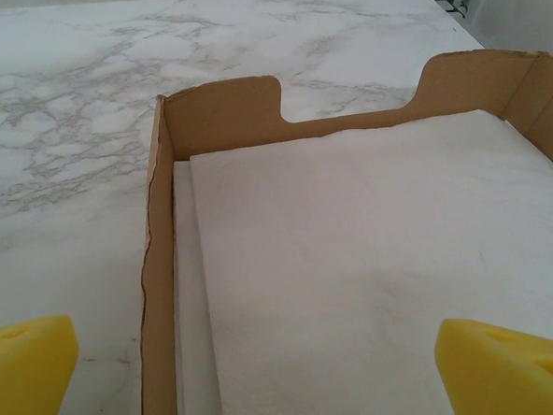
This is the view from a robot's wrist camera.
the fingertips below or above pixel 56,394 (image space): above
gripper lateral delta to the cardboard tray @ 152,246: left: 3.6cm
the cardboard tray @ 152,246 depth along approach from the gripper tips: 3.7cm
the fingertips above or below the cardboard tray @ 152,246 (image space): below
